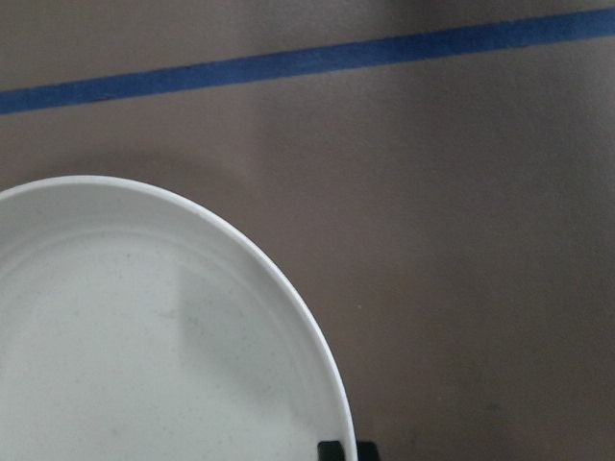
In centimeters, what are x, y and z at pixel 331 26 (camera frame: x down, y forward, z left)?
(-7.9, 17.4, -0.9)

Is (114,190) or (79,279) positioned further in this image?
(79,279)

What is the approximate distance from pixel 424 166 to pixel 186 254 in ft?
0.323

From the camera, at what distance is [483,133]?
167 mm

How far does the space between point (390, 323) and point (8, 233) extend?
15.4cm

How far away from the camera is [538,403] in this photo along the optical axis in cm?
16.6

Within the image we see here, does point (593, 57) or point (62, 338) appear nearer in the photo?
point (593, 57)

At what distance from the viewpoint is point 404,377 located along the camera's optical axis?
0.172m

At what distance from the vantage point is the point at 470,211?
16.8 centimetres

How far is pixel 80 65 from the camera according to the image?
0.619 ft

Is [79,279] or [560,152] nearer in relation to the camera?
[560,152]

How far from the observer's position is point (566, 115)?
16.3 centimetres

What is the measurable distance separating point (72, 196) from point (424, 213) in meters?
0.133

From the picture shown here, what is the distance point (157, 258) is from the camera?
0.583ft

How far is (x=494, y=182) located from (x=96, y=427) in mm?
189

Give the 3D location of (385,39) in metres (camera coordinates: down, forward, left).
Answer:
(-0.073, 0.171, -0.030)

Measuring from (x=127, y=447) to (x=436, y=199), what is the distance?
16.2cm

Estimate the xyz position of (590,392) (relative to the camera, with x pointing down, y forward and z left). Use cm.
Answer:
(6.1, 16.4, -10.4)

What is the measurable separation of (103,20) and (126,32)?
0.012 m

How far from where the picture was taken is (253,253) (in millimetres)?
168

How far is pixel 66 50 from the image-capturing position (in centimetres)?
19.0
